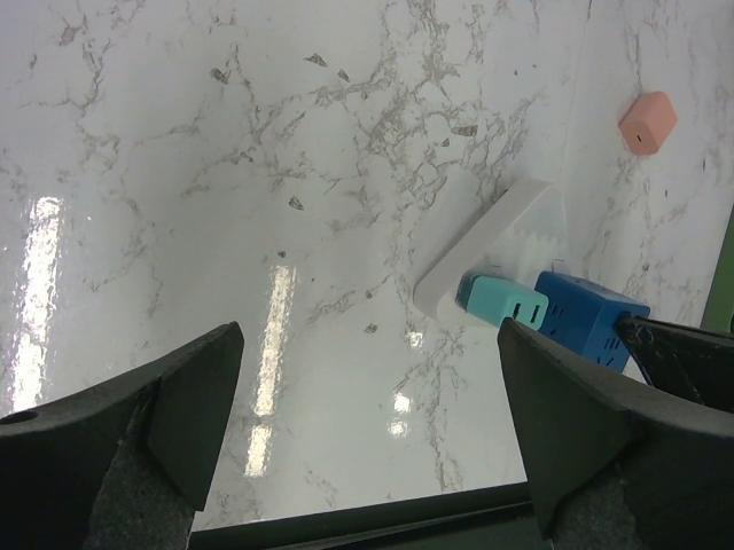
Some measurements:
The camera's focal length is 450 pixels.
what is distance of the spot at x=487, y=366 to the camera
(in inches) It's about 15.2 inches away.
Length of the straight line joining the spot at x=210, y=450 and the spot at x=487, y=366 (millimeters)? Around 302 millimeters, point to point.
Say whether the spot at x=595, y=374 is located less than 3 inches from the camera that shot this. nope
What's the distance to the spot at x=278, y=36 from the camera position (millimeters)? Roughly 269 millimeters.
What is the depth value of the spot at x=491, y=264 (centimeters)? Depth: 32.1 centimeters.
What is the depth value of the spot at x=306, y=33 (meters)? About 0.277 meters.
